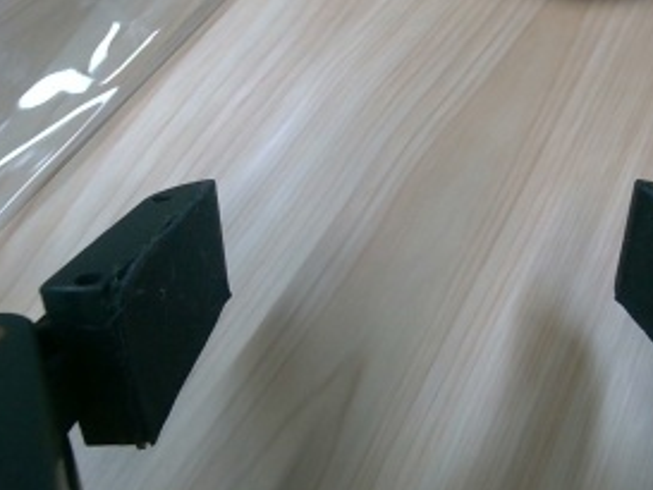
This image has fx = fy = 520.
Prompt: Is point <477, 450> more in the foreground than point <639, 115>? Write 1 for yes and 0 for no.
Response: 1

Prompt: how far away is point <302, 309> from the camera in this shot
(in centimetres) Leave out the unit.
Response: 11.9

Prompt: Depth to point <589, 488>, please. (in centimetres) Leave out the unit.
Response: 10.0

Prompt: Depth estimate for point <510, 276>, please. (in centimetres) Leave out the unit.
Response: 11.8

